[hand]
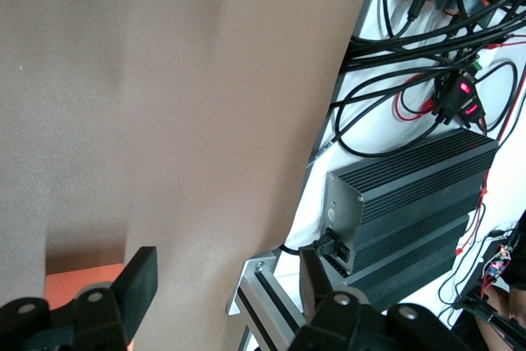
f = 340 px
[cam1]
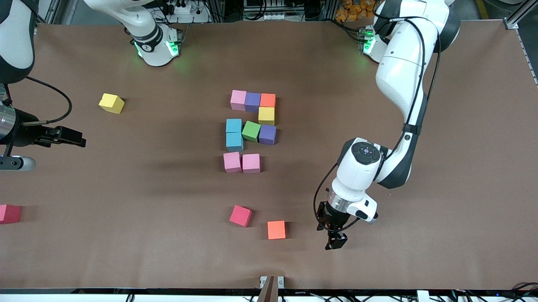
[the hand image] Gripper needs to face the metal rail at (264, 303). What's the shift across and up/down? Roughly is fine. Right by 25 millimetres and down by 114 millimetres
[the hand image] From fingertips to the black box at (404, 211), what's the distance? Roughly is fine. 313 millimetres
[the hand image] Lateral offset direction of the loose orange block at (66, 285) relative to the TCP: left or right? Left
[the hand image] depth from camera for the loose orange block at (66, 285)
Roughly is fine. 268 millimetres
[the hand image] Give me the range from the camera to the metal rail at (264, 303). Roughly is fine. 343 millimetres
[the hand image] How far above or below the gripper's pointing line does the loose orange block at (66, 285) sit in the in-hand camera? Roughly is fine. Down by 58 millimetres
